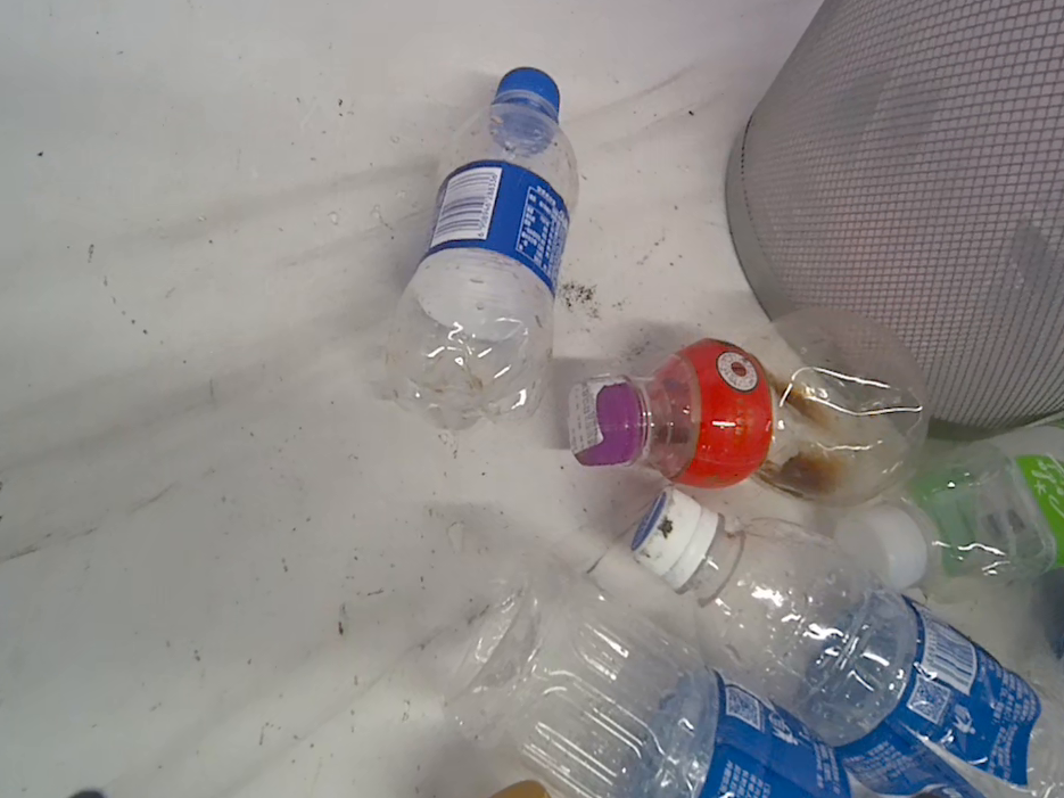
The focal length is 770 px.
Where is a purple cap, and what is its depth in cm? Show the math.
Location: (605, 420)
Endpoints: (603, 377), (608, 464)
Span in pixels = √((608 - 603)² + (464 - 377)²) = 87 px
Real span ≈ 3.1 cm
Distance from the camera = focal length · real span / span in pixels = 770 · 3.1 / 87 = 27.4 cm
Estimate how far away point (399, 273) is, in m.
0.337
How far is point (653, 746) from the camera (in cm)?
23.5
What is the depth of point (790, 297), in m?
0.377
